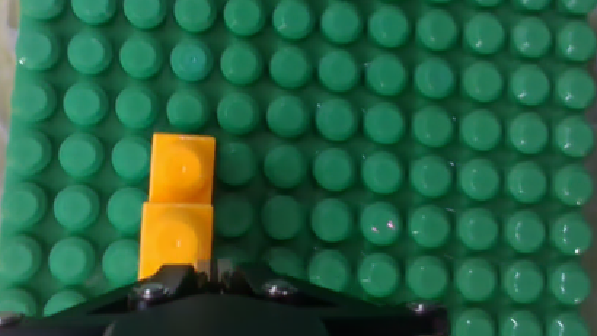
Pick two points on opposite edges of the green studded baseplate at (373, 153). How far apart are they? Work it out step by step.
Real size ≈ 37.2 cm
Edge pixels: (12, 121), (585, 172)
Size in the image = √((585 − 12)² + (172 − 121)²) = 575 px
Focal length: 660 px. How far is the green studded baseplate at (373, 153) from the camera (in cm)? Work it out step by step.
Depth = focal length × real size ÷ size in the image = 660 × 37.2 ÷ 575 = 42.7 cm
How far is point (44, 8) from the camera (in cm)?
40.8
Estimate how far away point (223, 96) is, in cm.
41.8
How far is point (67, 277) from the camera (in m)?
0.40
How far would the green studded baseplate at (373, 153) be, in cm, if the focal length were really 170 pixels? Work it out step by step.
Depth = focal length × real size ÷ size in the image = 170 × 37.2 ÷ 575 = 11.0 cm
